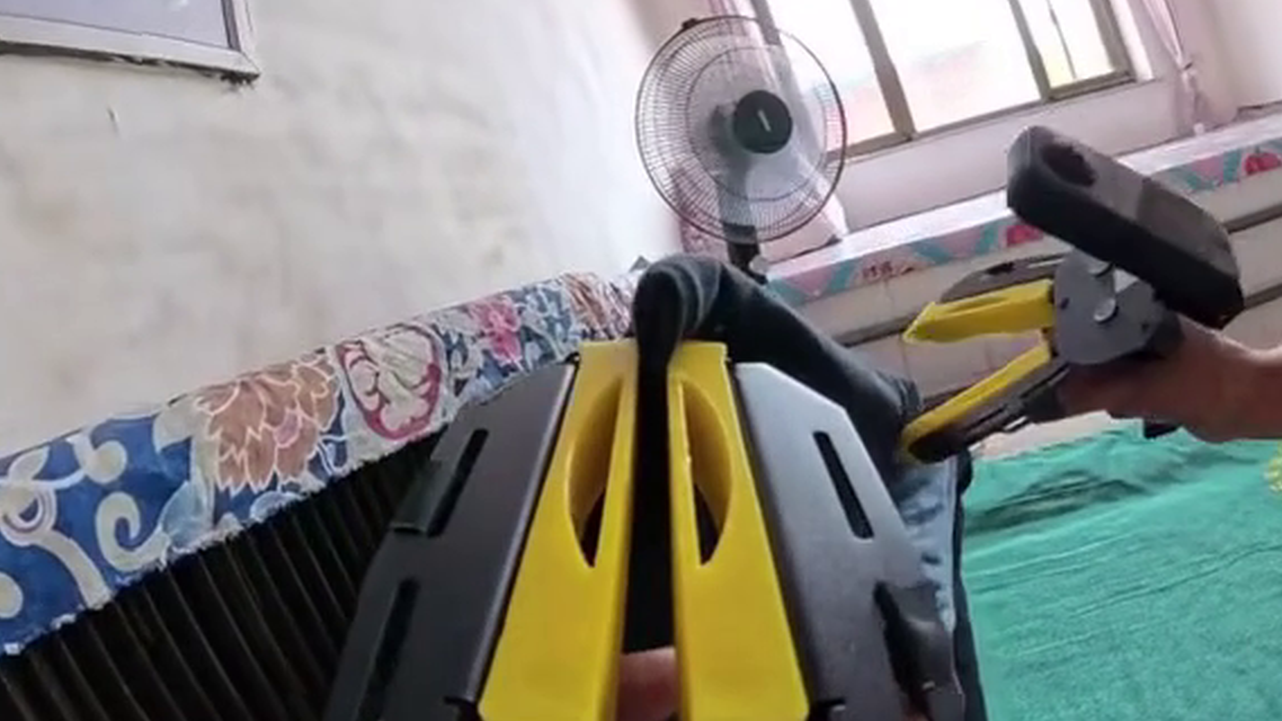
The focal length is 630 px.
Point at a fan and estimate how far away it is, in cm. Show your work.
Position in the image: (740, 127)
Endpoints: (664, 45), (816, 212)
Size in the image = √((816 − 664)² + (212 − 45)²) = 226 px
True size ≈ 50.7 cm
Distance = focal length × true size / size in the image = 630 × 50.7 / 226 = 141.3 cm
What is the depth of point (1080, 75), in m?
2.804
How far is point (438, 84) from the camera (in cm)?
123.0
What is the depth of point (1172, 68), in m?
2.540
